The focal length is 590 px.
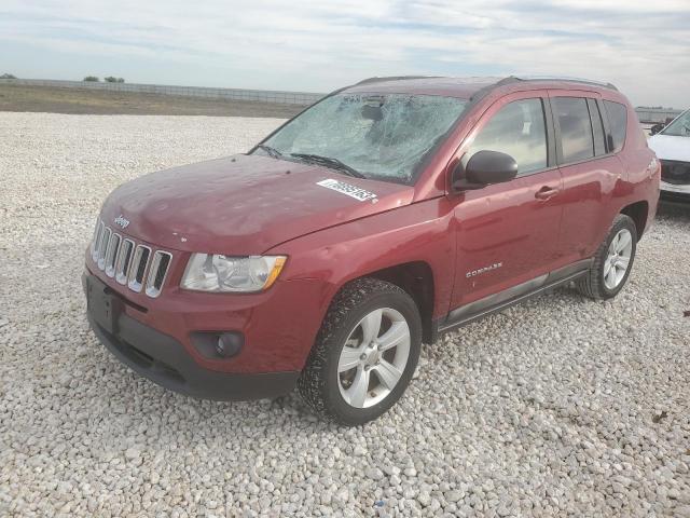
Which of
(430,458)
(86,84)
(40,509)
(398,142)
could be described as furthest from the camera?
(86,84)

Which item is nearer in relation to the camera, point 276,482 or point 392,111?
point 276,482

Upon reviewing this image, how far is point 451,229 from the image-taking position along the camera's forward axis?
3322mm

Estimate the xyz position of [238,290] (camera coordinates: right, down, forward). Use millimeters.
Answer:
(-479, 144, 2672)

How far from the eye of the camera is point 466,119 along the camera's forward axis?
3547 millimetres

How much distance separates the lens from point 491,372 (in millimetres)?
3930

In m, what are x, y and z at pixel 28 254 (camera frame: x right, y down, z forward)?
(-3.08, -0.05, 5.76)

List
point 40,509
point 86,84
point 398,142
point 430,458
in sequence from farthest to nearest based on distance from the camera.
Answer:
1. point 86,84
2. point 398,142
3. point 430,458
4. point 40,509

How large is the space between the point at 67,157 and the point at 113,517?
10574 millimetres

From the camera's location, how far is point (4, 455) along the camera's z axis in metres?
2.86

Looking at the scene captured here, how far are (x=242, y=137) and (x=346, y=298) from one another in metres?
15.2

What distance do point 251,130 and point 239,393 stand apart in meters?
18.3

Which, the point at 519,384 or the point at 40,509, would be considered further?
the point at 519,384

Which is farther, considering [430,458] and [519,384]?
[519,384]

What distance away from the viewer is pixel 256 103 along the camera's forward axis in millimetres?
45156

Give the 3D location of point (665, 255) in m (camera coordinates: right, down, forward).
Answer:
(3.78, -0.04, 6.97)

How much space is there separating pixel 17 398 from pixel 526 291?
3274mm

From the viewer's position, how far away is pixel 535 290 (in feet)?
13.9

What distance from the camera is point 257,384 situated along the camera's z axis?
9.20 ft

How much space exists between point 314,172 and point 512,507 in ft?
6.79

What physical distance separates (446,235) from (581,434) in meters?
1.34

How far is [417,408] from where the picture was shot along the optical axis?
347 centimetres

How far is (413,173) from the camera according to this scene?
3328 mm
